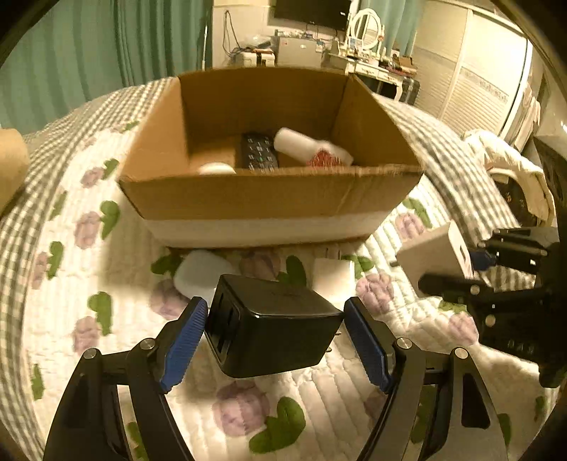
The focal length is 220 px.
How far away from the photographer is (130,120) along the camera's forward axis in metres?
0.303

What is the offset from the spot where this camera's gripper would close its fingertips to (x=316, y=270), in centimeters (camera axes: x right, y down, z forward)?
(3.7, -1.0, 6.0)

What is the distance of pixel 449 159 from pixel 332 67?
6.801 feet

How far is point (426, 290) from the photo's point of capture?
13.2cm

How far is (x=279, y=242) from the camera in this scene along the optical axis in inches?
7.66

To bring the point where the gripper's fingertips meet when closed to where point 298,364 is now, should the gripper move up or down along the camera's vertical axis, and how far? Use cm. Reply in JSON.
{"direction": "down", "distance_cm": 3.1}

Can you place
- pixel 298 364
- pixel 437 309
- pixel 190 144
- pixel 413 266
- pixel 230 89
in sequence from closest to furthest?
pixel 298 364, pixel 413 266, pixel 437 309, pixel 230 89, pixel 190 144

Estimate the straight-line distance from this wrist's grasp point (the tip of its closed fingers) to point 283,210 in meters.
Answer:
0.061

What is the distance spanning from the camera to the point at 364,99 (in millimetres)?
195

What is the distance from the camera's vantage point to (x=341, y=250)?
22.2cm

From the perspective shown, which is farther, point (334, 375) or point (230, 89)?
point (230, 89)

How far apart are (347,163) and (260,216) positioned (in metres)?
0.133

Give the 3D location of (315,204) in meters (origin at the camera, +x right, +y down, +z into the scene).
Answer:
(0.029, -0.027, 0.149)

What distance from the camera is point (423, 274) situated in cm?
13.5

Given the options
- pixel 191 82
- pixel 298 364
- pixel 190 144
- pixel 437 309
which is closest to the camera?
pixel 298 364

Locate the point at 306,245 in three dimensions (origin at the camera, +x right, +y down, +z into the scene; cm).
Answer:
(3.2, 0.3, 22.1)

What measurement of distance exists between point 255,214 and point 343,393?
5.99 inches

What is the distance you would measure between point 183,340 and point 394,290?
200 mm

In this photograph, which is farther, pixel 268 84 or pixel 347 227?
pixel 268 84

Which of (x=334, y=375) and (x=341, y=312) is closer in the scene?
(x=341, y=312)

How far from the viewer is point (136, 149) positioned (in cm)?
12.6

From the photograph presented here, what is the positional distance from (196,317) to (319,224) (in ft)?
0.391

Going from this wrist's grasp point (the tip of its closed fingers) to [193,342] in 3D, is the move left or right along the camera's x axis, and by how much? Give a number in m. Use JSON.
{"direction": "left", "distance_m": 0.037}

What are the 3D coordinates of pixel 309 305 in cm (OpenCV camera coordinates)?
(1.8, 3.2, 10.8)

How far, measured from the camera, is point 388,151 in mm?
173

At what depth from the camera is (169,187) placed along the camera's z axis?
0.118m

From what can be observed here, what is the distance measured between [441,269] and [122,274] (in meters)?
0.267
